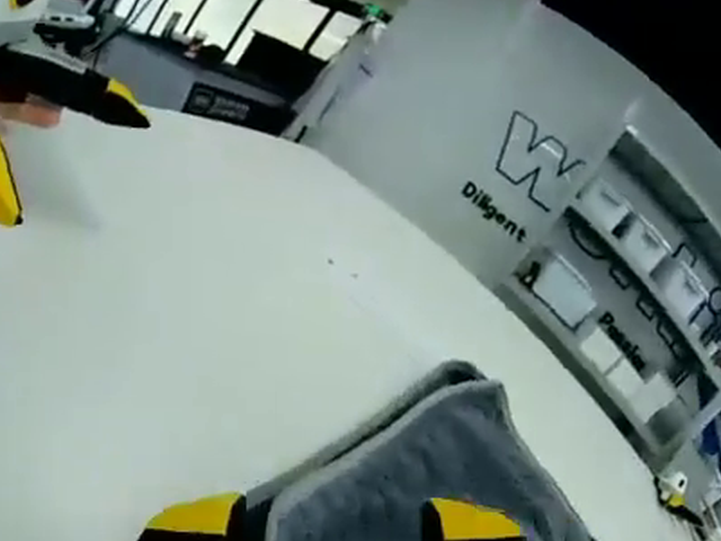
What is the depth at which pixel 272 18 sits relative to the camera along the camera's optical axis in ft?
11.213

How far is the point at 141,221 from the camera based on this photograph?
281 millimetres

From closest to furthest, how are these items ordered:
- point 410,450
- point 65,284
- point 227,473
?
point 227,473 < point 65,284 < point 410,450

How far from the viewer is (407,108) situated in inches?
97.97

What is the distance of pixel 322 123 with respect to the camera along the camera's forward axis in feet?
8.600

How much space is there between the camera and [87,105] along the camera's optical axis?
0.647 feet

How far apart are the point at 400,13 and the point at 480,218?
1610mm

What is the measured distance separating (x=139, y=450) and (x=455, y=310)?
1.748ft

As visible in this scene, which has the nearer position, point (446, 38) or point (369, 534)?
point (369, 534)

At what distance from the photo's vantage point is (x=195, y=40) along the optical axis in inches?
69.02

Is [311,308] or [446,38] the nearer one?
[311,308]

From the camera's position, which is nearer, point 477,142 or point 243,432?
point 243,432

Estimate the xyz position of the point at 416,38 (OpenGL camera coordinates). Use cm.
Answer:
(42.4, 166.8, -233.9)

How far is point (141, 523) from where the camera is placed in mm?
107

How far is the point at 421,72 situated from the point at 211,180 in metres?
2.420

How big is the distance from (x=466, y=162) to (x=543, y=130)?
1.995ft

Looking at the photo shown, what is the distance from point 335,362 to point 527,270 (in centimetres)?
214.1

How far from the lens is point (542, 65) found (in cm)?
215.7

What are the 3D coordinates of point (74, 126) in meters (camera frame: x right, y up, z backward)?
(-0.345, 0.198, -0.353)

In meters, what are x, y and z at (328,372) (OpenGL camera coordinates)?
(-0.023, -0.075, -0.270)

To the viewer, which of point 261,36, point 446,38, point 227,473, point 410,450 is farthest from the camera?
point 261,36

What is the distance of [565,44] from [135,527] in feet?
9.984

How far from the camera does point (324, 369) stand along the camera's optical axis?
270 millimetres
